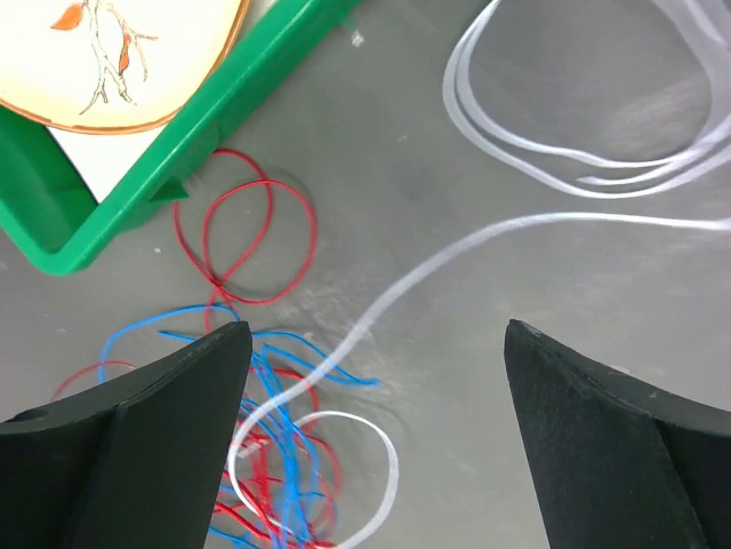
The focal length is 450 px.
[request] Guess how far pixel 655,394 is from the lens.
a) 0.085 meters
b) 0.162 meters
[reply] a)
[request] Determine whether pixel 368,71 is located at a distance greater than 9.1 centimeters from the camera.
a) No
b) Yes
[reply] b)
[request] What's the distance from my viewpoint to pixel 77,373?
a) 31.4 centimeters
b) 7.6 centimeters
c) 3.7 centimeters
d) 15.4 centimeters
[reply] a)
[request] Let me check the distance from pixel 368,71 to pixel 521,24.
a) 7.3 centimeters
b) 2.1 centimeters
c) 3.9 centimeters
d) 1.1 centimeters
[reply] a)
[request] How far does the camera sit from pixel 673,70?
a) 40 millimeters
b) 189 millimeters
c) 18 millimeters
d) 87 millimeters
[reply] b)
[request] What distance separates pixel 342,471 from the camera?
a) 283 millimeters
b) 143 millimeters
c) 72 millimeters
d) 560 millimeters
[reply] a)
